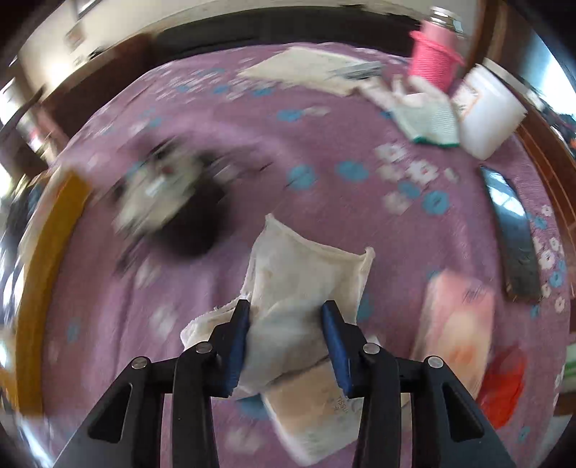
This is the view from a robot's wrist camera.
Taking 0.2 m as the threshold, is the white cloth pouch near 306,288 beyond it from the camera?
no
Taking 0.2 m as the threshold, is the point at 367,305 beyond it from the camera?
no
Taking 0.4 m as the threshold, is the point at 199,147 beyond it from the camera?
no
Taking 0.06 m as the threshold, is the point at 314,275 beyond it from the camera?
yes
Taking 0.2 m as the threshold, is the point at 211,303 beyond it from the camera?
no
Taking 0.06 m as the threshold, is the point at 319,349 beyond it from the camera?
yes
